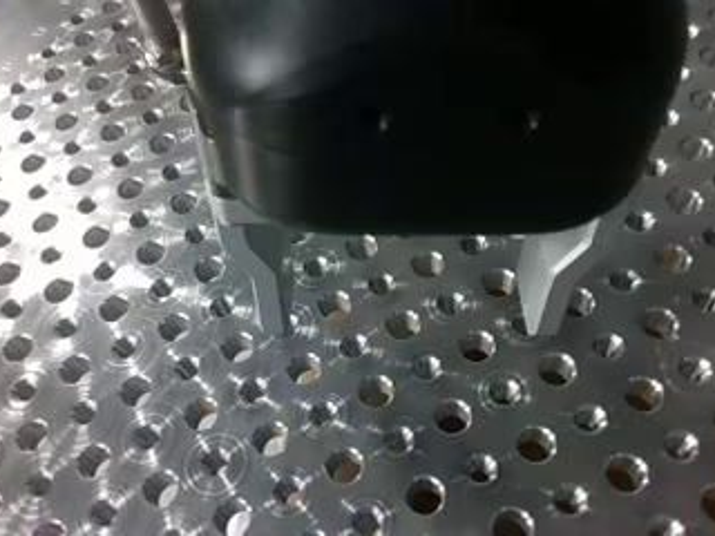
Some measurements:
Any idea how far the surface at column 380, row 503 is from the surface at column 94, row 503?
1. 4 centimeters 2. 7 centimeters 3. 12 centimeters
2.

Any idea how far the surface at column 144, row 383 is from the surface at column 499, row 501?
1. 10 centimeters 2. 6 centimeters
1.

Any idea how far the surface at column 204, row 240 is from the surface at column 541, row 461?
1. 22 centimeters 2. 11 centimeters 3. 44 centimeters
2.

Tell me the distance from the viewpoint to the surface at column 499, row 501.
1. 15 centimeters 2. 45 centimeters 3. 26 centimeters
1.

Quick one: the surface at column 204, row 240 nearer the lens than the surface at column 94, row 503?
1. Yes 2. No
2.

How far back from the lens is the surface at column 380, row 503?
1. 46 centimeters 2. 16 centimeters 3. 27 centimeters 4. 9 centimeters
2.

